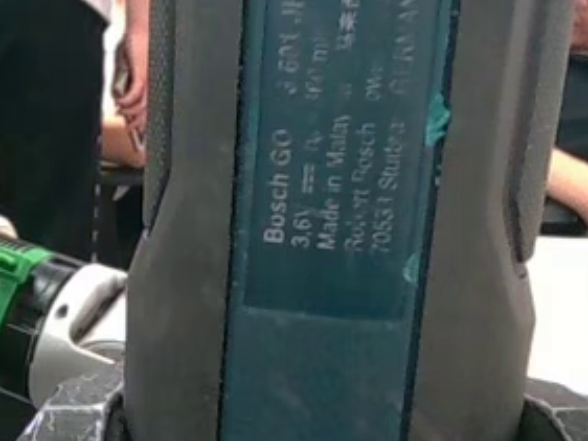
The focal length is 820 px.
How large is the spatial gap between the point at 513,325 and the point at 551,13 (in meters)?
0.025

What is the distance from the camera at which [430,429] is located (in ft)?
0.220

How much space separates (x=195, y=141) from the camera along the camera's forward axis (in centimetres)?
6.5

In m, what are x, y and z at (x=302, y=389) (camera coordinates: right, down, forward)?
(0.001, 0.014, 0.065)

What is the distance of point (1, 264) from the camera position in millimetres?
283

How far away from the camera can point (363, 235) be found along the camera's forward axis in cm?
6.3

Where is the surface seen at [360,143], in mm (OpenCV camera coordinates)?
(5, -6, 62)

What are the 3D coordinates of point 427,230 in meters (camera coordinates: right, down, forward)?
(0.010, 0.001, 0.063)

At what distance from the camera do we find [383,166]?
6.2cm

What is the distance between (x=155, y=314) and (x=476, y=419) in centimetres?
2.9

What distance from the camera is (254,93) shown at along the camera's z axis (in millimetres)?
63

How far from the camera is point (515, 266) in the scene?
0.224 feet

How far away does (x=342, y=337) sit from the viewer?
2.53 inches

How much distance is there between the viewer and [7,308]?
0.915 feet
